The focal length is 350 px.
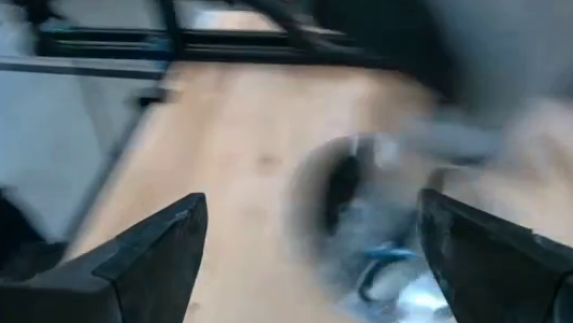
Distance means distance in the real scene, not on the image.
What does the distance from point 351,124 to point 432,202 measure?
369 mm

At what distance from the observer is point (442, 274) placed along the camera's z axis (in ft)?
0.307

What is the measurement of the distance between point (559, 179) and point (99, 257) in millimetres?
473

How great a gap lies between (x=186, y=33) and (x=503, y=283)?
56.8cm

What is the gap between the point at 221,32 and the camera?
0.577 metres

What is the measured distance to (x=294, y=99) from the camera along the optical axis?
0.495 m

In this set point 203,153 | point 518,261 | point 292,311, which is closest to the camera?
point 518,261

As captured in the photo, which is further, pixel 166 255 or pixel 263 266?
pixel 263 266

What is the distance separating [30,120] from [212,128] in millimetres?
1453

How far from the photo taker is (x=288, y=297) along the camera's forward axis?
0.308m

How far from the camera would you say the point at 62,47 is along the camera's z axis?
1.896ft

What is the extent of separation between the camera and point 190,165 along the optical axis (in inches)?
16.24

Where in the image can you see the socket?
[386,240]

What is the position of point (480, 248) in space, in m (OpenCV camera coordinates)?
(0.043, 0.019, 0.079)

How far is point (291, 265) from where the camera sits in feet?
1.077

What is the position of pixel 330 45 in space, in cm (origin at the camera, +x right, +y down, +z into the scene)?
(6.9, -18.3, 55.0)

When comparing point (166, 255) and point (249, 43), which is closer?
point (166, 255)

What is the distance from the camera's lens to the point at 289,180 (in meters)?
0.397
